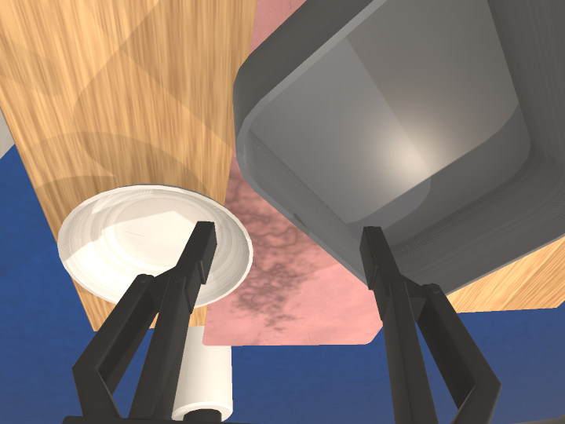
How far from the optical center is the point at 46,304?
1688 millimetres

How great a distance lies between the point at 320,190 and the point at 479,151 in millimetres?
132

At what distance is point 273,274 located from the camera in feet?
1.124

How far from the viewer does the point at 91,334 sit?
1907mm

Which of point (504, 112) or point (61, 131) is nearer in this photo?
point (61, 131)

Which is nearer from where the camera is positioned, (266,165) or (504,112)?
(266,165)

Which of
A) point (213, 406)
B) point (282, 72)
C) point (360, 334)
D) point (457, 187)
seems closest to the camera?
point (282, 72)

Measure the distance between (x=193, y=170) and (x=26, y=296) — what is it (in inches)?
73.42

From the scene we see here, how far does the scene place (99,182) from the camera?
0.247m

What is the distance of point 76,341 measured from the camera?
1.927m

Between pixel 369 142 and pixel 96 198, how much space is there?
0.637 ft

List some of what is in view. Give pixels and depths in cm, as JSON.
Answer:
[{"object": "bowl", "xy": [149, 239], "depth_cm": 28.4}, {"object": "bin", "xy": [412, 130], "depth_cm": 25.1}]

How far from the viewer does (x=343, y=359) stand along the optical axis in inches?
100.27

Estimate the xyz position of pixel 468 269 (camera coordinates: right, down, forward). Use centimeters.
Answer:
(15.3, 4.8, 27.8)

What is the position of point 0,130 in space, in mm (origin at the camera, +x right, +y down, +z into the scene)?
(-494, -142, 590)

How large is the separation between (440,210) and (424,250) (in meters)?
0.040

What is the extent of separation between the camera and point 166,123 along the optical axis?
22.5cm

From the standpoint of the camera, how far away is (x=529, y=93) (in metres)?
0.225
